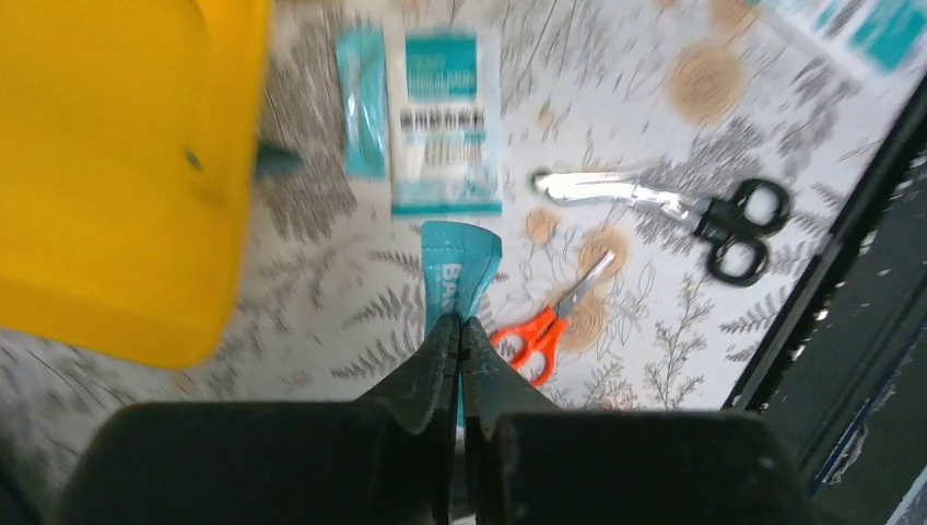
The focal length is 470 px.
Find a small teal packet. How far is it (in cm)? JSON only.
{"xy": [359, 46], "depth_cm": 23.6}
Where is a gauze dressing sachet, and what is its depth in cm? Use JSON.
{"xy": [442, 60], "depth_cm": 23.9}
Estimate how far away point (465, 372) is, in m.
0.099
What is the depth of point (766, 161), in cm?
26.2
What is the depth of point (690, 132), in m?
0.256
